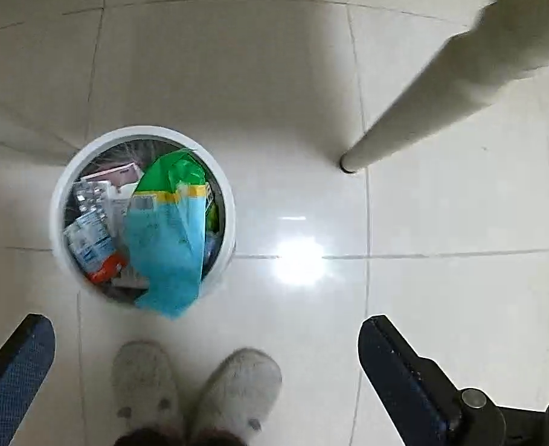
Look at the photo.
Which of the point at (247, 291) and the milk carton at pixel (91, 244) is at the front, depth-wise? milk carton at pixel (91, 244)
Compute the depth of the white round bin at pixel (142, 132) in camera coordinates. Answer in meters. 0.441
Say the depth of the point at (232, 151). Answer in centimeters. 54.5
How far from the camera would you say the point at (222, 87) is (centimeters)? 54.6
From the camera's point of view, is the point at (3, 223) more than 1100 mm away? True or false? False.
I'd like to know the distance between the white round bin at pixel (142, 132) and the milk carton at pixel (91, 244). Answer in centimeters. 16.6
